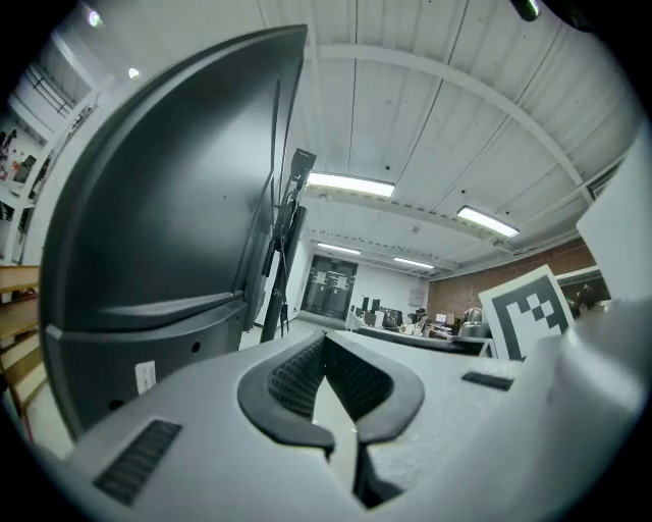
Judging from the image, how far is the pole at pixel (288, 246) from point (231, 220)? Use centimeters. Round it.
37 centimeters
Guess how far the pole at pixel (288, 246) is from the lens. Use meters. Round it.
0.58 meters
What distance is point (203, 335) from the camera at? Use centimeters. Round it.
12 centimeters
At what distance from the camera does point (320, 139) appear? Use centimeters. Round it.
154 centimeters
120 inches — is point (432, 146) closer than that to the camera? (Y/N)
Y
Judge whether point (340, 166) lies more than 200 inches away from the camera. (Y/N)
N
